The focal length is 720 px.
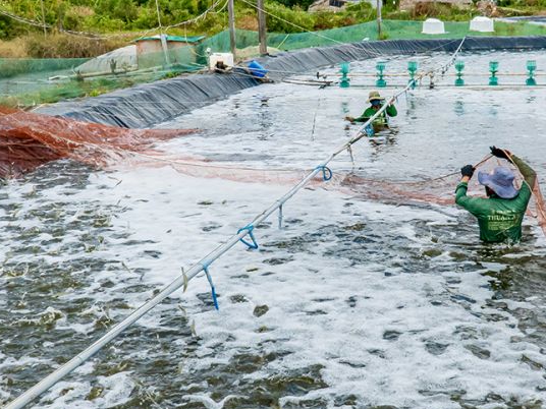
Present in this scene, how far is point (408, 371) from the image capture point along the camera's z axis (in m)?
5.67

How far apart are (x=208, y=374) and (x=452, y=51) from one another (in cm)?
3564

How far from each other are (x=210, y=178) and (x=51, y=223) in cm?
293

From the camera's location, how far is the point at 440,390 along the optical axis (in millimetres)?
5359

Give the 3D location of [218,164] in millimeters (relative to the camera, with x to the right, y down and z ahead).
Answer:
(-945, -711, 12955)

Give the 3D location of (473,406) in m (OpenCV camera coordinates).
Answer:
(1.45, 1.47, 5.10)

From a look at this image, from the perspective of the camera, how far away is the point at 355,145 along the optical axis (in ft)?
48.0

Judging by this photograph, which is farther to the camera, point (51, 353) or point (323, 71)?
point (323, 71)

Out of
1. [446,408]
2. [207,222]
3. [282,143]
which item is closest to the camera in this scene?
[446,408]

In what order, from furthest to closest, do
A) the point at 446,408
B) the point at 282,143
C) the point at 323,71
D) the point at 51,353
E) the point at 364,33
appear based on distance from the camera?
the point at 364,33, the point at 323,71, the point at 282,143, the point at 51,353, the point at 446,408

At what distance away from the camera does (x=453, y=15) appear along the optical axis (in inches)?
2015

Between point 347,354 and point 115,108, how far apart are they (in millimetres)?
12389

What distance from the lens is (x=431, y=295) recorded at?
7.08 meters

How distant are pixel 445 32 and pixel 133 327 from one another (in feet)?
124

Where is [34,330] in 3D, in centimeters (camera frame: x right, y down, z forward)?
(-211, 112, 671)

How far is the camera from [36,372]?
593cm

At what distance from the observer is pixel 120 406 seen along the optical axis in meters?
5.39

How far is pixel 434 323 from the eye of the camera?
6490 mm

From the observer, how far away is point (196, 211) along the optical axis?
10407mm

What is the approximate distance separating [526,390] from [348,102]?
52.3 feet

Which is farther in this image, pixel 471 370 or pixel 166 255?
pixel 166 255

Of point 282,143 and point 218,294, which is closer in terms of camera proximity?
point 218,294

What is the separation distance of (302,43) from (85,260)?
25.4 metres
